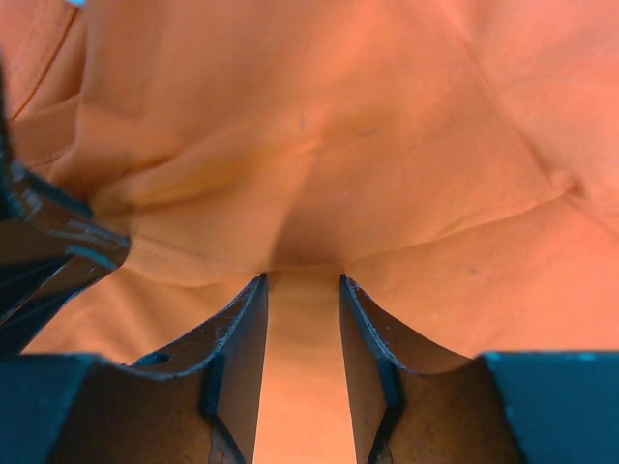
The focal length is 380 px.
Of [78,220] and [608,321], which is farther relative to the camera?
[608,321]

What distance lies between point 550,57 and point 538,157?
0.035 meters

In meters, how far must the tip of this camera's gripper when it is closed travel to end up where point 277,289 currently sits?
0.014

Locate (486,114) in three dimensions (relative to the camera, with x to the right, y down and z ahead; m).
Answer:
(0.065, -0.043, 0.135)

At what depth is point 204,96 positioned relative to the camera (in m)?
0.142

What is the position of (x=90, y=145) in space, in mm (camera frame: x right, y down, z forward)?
(-81, -32, 139)

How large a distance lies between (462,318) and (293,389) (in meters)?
0.078

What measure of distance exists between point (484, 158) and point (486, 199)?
1.5 cm

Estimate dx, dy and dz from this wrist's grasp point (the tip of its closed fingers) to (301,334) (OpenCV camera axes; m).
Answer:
(-0.001, 0.023, 0.012)

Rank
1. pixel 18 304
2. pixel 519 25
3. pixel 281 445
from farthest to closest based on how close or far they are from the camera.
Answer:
1. pixel 281 445
2. pixel 519 25
3. pixel 18 304

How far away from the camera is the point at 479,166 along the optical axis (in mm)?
137

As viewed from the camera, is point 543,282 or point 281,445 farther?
point 281,445

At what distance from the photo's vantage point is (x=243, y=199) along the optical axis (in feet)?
0.476

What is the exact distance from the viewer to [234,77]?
0.139 metres

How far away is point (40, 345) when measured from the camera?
0.559 ft

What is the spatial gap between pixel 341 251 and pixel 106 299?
10.5 cm

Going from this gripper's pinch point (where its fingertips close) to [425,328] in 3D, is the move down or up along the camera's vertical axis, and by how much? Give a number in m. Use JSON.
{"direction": "down", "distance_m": 0.019}

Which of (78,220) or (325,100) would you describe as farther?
(325,100)

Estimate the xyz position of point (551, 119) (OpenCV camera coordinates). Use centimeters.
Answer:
(8.7, -4.1, 13.3)

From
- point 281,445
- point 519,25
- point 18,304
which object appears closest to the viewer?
point 18,304

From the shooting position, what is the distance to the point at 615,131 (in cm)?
13.2

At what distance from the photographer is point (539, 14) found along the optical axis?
0.431 feet

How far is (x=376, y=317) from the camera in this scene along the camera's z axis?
0.100 metres

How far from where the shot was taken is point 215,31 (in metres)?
0.137

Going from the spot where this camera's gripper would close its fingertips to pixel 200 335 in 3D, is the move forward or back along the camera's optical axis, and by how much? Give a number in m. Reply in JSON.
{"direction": "back", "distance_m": 0.060}

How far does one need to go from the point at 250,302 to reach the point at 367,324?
3.7cm

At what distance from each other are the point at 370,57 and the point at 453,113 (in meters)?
0.036
